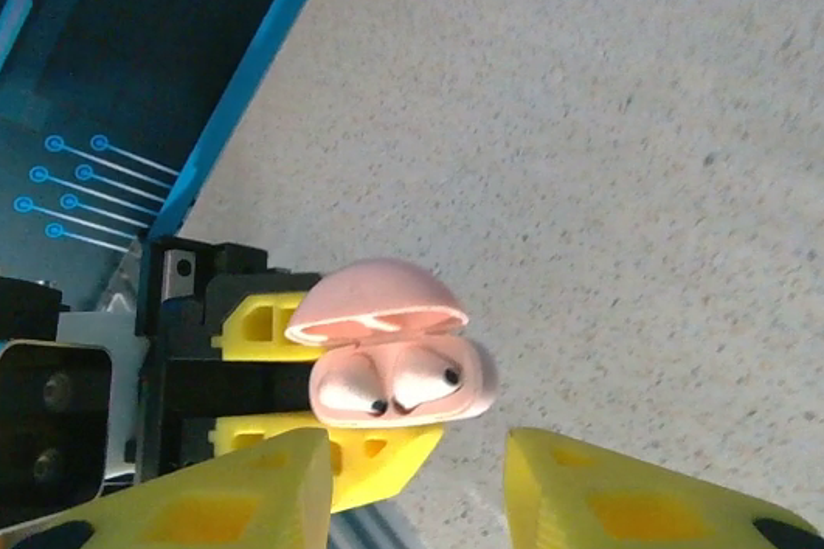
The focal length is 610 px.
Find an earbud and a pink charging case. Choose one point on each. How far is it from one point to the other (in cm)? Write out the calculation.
Earbud: at (427, 379), depth ≈ 14.2 cm
Pink charging case: at (396, 368), depth ≈ 14.7 cm
Difference across the image ≈ 0.7 cm
Depth difference = 14.7 - 14.2 = 0.5 cm
Distance = sqrt(difference across the image^2 + depth difference^2) = sqrt(0.7^2 + 0.5^2) = 0.9 cm
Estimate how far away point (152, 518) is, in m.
0.066
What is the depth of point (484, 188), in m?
0.421
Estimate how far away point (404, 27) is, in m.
0.526
